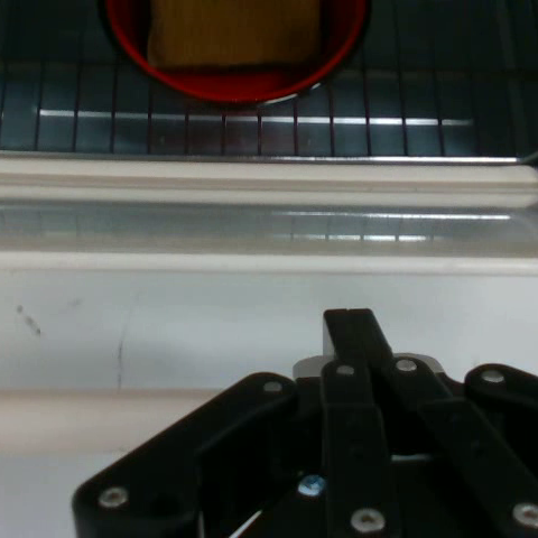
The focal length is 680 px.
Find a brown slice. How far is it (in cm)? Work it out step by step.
Pixel: (194, 33)
Edges: (150, 34), (319, 34)
Size in the image = 319 − 150 = 169 px
Physical size ≈ 10.8 cm
Depth = focal length × physical size / size in the image = 680 × 10.8 / 169 = 43.5 cm
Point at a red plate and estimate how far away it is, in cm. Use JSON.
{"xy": [233, 84], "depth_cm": 43.1}
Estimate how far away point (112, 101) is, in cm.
44.6
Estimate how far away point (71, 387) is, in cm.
42.3
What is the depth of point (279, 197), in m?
0.439
